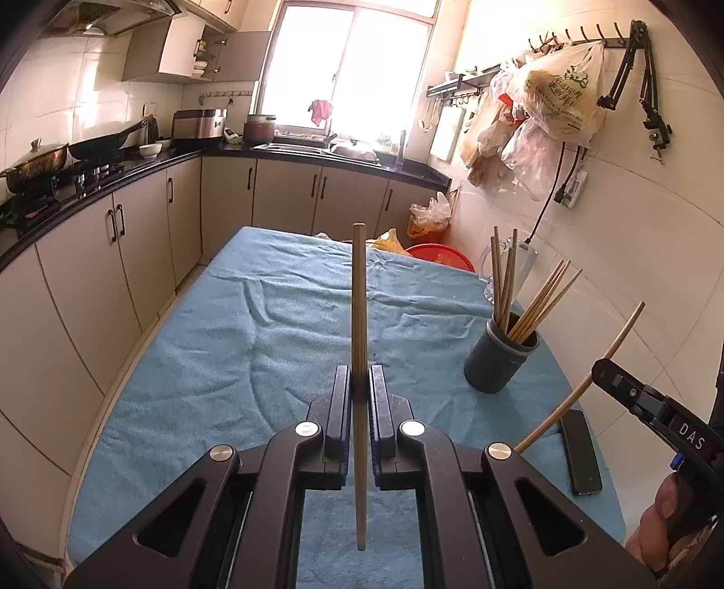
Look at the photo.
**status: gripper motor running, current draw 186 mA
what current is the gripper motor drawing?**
The gripper motor is drawing 186 mA.

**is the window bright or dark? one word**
Bright

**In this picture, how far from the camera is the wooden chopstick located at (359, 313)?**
0.13 meters.

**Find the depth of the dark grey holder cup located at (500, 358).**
Roughly 0.33 meters from the viewpoint.

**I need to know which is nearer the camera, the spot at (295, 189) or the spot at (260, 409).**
The spot at (260, 409) is closer to the camera.

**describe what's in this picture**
A black gripper holds a wooden chopstick over a blue cloth-covered table in a kitchen, with a dark cup of more chopsticks on the right.

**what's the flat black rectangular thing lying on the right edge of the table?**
It looks like a smartphone.

